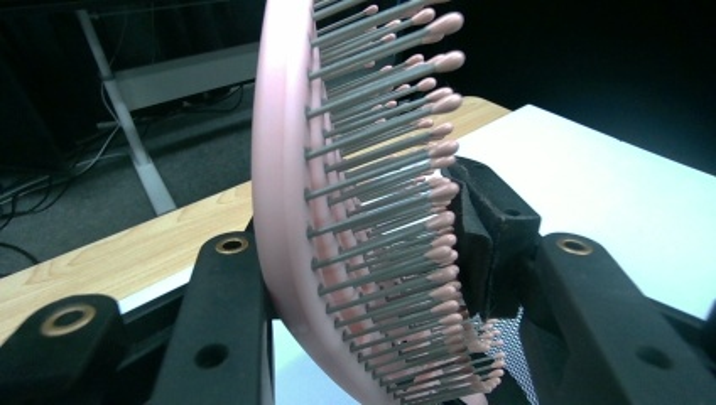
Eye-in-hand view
1. Locate a brush with one point. Not visible? Then just say "NOT_FOUND".
(281, 210)
2. From the camera, how far is pixel (382, 314)?
The estimated depth of pixel (382, 314) from the camera is 3.2in.
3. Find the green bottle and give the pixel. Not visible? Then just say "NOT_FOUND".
NOT_FOUND
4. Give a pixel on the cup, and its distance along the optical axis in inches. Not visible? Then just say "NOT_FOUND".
NOT_FOUND
